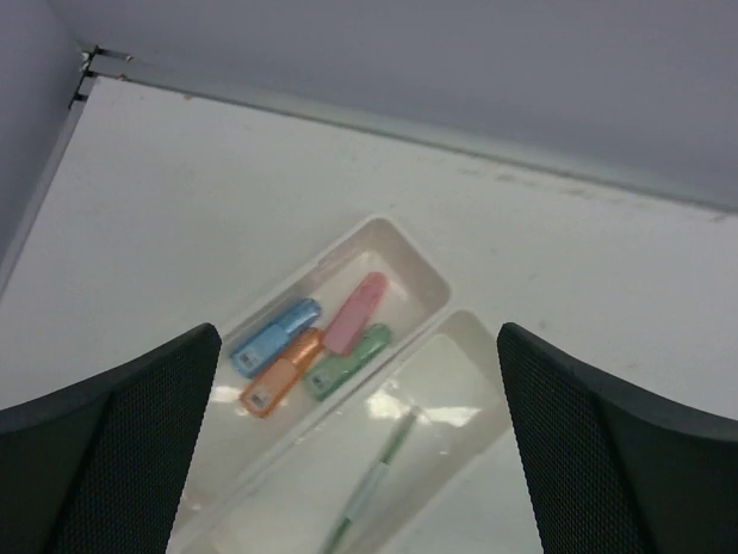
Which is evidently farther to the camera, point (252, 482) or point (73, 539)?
point (252, 482)

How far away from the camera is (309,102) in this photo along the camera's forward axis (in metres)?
0.477

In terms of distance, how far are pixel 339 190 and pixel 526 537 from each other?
1.115 ft

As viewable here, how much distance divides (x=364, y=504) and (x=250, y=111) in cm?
37.4

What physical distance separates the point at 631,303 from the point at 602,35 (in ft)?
0.782

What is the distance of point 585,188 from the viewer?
471 millimetres

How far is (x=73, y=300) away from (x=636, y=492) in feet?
1.423

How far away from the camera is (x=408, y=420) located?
384mm

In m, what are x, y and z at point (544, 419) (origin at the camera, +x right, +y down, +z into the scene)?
(0.043, 0.035, 0.112)

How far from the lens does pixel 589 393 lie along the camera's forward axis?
0.090m

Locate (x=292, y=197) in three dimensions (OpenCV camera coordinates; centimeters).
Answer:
(-7.1, -7.4, 43.8)

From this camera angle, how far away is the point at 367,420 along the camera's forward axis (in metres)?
0.381

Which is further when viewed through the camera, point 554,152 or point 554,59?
point 554,152

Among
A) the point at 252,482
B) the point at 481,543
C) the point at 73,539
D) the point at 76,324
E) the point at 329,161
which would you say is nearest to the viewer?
the point at 73,539

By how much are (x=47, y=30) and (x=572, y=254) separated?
1.785 feet

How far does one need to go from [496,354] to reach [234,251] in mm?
242

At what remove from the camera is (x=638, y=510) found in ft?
0.235

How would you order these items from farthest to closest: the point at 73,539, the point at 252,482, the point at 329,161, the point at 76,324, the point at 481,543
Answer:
the point at 329,161
the point at 76,324
the point at 481,543
the point at 252,482
the point at 73,539

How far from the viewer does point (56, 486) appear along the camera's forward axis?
0.076 meters

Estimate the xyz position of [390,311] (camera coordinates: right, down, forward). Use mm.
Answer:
(19, 30, 408)

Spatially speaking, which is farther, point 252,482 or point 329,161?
point 329,161

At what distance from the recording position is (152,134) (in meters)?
0.445

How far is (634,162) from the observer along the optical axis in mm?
476
